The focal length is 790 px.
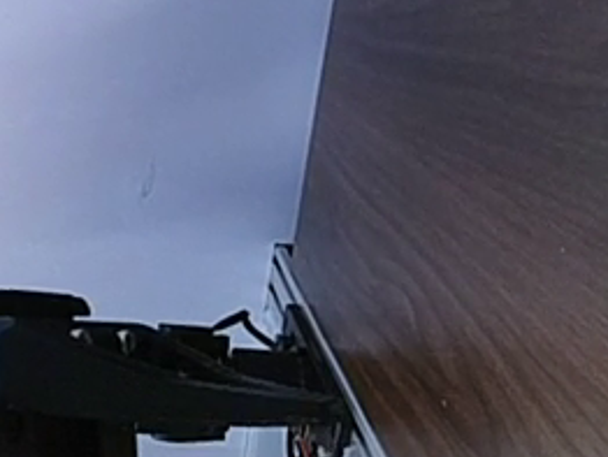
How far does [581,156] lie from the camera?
0.289 metres

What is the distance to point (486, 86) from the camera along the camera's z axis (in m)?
0.376

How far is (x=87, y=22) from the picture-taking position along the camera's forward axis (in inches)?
27.46

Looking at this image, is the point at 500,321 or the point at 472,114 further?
the point at 472,114

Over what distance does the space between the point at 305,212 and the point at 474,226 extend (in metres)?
0.349

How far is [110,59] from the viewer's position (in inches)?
28.05

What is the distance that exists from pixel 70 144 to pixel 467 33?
456 millimetres

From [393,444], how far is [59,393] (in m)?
0.322

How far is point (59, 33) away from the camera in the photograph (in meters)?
0.696

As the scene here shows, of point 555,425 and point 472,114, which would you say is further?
point 472,114

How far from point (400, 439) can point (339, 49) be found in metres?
0.334

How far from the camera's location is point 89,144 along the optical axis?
2.413 feet

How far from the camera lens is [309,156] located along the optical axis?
2.331ft

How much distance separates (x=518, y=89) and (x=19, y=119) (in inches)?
20.69

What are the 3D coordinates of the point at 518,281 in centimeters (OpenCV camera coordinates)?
(9.2, 2.4, 33.1)

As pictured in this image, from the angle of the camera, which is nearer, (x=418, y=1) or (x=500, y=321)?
(x=500, y=321)

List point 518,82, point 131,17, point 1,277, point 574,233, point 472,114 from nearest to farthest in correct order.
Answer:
point 574,233 → point 518,82 → point 472,114 → point 131,17 → point 1,277

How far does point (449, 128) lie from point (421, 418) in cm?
16.0

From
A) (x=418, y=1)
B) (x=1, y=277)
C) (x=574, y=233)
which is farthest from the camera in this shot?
(x=1, y=277)

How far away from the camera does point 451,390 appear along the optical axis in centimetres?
38.8

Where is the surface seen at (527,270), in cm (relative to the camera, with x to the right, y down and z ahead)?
(9.4, 1.9, 32.4)

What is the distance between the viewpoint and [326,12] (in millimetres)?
730

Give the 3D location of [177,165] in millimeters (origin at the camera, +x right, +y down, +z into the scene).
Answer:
(-123, -59, 757)
